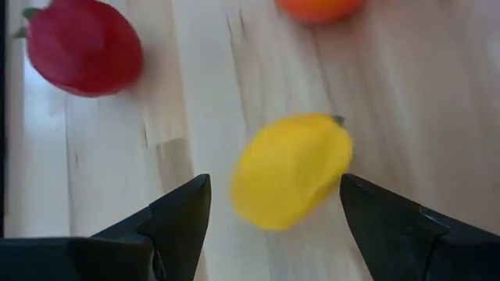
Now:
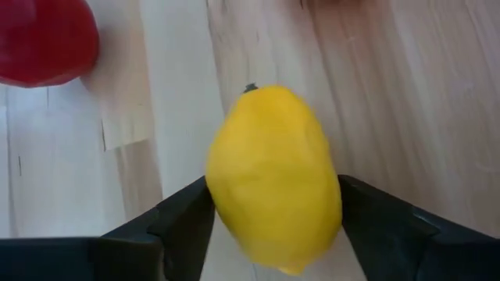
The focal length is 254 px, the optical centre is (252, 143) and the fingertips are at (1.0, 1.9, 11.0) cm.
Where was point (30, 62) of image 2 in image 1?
[97, 78]
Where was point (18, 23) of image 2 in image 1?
[91, 51]
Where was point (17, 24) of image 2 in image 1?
[91, 52]
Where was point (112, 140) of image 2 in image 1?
[152, 138]
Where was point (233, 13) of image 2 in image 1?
[252, 38]
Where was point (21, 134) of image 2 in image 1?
[78, 135]
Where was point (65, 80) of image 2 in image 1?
[117, 90]
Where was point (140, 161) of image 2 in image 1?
[176, 156]
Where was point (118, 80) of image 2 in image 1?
[157, 89]
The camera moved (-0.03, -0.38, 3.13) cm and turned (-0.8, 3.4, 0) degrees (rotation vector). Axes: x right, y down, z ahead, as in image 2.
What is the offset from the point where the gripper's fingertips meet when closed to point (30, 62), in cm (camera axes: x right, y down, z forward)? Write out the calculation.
Match in image 1: (97, 78)
Lens distortion: small
Without the rotation = (97, 78) rotated by (0.8, -3.4, 0) degrees = (75, 72)
Shift in x = 75 - 30 = 45 px
Pixels from centre = 75 - 252 = -177 px
Depth = (focal length * move right - pixels from centre * move ahead) / shift = (254 * (-0.03) - (-177) * 3.13) / 45 = (-7.62 - (-554.01)) / 45 = 546.39 / 45 = 12.1 cm
Right of the camera ≈ -10.8 cm
Down from the camera ≈ -3.9 cm
Offset = (right, down, depth) - fingertips = (-10.8, -3.9, 12.1) - (1.0, 1.9, 11.0) = (-11.8, -5.8, 1.1) cm
Between the fingers? no
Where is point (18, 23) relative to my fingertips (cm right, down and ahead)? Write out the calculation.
Match in image 1: (91, 51)
Lens distortion: small
Without the rotation = (91, 51) rotated by (0.8, -3.4, 0) degrees = (68, 43)
Shift in x = 68 - 18 = 50 px
Pixels from centre = 68 - 252 = -184 px
Depth = (focal length * move right - pixels from centre * move ahead) / shift = (254 * (-0.03) - (-184) * 3.13) / 50 = (-7.62 - (-575.92)) / 50 = 568.3 / 50 = 11.4 cm
Right of the camera = (x - centre x) * depth / focal length = (18 - 252) * 11.4 / 254 = -10.5 cm
Down from the camera = (y - centre y) * depth / focal length = (23 - 143) * 11.4 / 254 = -5.4 cm
Offset = (right, down, depth) - fingertips = (-10.5, -5.4, 11.4) - (1.0, 1.9, 11.0) = (-11.5, -7.3, 0.4) cm
Between the fingers? no
